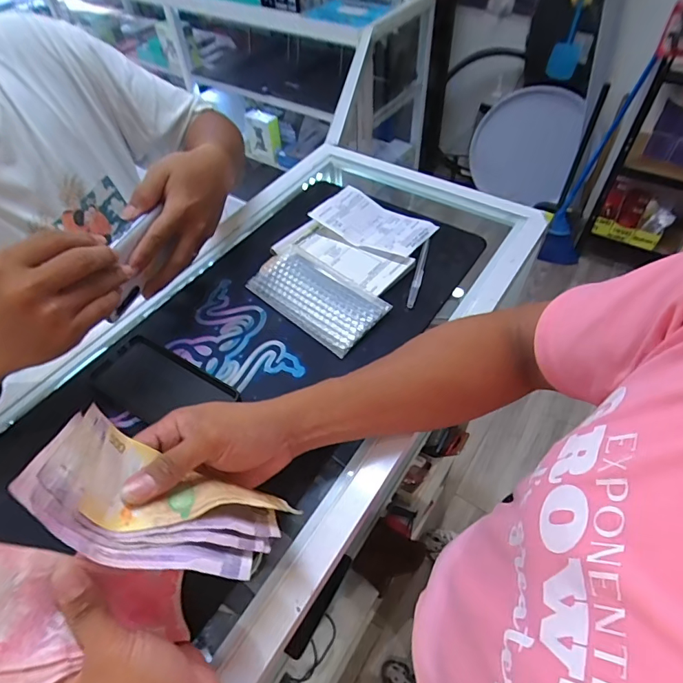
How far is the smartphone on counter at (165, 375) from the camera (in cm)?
46.8
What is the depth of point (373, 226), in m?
0.601
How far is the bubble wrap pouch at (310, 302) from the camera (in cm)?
53.7
